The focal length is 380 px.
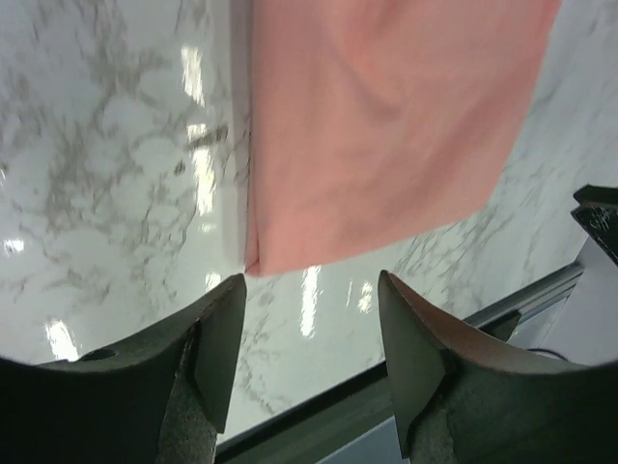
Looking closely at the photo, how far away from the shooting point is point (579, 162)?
45.9 centimetres

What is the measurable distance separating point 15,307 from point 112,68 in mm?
131

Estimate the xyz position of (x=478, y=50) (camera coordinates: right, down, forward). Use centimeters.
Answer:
(11.6, -12.9, 26.6)

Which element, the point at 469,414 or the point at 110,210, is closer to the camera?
the point at 469,414

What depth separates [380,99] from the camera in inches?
9.29

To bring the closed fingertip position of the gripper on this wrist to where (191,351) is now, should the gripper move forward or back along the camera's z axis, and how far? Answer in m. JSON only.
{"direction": "back", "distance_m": 0.067}

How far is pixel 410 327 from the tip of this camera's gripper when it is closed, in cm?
5.9

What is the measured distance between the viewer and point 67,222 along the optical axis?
183mm

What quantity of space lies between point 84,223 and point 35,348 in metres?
0.082

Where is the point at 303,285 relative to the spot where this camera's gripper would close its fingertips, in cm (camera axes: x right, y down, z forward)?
(-0.7, 2.3, 15.3)

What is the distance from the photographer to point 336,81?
20.8 cm

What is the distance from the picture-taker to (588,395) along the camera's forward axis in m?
0.039

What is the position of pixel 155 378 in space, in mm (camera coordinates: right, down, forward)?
(-27, 25, 64)

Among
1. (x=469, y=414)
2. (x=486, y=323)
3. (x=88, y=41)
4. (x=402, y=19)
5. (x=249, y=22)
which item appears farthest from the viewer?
(x=486, y=323)

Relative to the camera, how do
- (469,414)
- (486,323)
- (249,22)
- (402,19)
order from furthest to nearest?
(486,323) > (402,19) > (249,22) > (469,414)

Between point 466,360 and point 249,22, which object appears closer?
point 466,360

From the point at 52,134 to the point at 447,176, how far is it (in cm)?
25.5

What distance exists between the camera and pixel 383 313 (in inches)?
5.23

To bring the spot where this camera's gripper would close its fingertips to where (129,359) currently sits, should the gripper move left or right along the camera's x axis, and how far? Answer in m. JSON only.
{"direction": "left", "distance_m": 0.031}

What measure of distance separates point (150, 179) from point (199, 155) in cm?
2.8

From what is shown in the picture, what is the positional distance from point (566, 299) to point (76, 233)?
2.787 ft

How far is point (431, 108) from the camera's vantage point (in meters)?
0.264

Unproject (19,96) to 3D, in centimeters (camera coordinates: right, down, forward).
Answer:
(-11.7, -5.4, 14.9)

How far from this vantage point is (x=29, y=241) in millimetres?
178

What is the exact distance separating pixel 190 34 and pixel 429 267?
0.312 m

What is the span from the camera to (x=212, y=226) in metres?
0.229

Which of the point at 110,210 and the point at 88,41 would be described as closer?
the point at 88,41
